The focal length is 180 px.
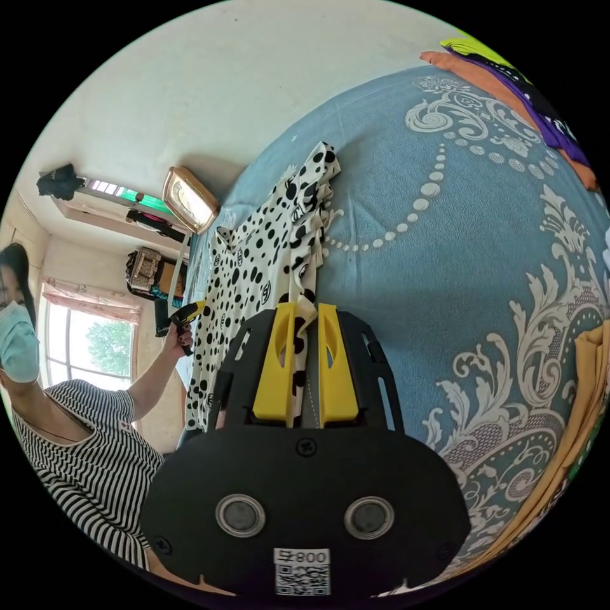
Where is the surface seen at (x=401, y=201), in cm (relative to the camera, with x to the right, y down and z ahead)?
(10.0, -11.5, 15.3)

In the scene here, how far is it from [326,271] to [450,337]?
0.490 ft

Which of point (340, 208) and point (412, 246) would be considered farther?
point (340, 208)

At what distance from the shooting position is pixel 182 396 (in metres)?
2.747

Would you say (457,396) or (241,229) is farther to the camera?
(241,229)

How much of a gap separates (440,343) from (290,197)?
314mm

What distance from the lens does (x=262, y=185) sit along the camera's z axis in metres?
0.422

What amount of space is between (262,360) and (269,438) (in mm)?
37

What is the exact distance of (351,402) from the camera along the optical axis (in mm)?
63

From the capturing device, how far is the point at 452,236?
0.379 feet

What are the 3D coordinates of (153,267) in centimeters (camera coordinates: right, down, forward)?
(-195.4, -54.0, 171.1)

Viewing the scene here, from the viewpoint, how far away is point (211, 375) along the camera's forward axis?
39.4cm

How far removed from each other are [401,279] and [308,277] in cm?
10.8

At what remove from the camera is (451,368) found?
0.340 ft

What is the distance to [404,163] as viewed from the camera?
15.2 cm

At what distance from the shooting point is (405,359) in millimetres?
132

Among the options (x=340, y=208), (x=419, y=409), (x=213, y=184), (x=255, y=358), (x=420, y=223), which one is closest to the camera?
(x=255, y=358)

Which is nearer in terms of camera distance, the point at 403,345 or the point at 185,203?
the point at 403,345

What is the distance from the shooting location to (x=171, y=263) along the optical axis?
7.115 feet

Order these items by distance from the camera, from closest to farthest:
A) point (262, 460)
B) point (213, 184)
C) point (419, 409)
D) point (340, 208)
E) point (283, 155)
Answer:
point (262, 460), point (419, 409), point (340, 208), point (283, 155), point (213, 184)

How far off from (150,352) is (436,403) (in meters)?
3.682

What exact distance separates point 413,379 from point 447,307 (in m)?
0.063

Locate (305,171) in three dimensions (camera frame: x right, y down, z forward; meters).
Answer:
(-0.003, -0.231, 0.245)
